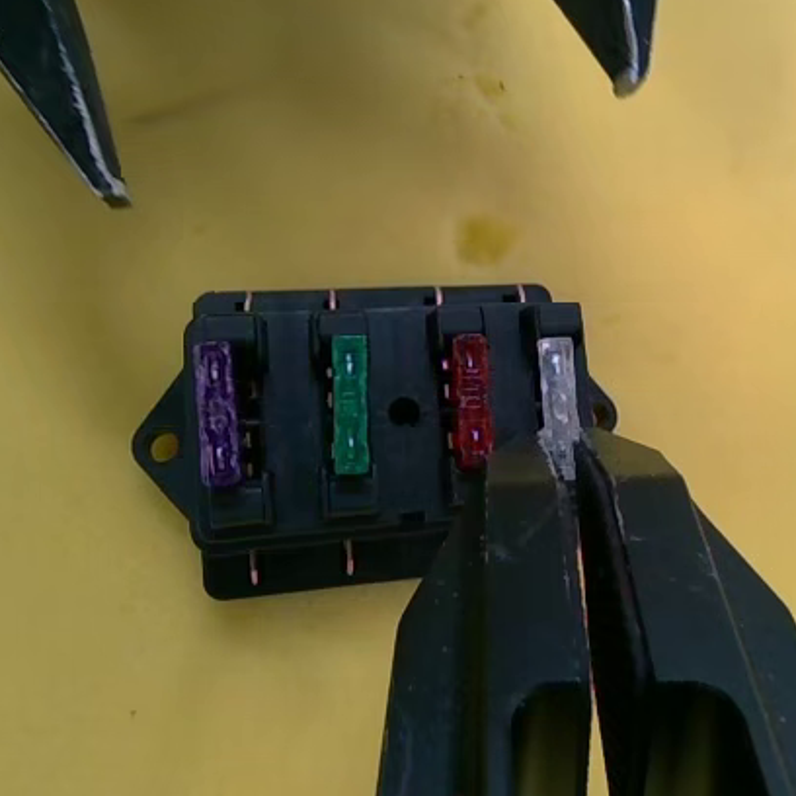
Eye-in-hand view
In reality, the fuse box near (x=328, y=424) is 5 cm wide.
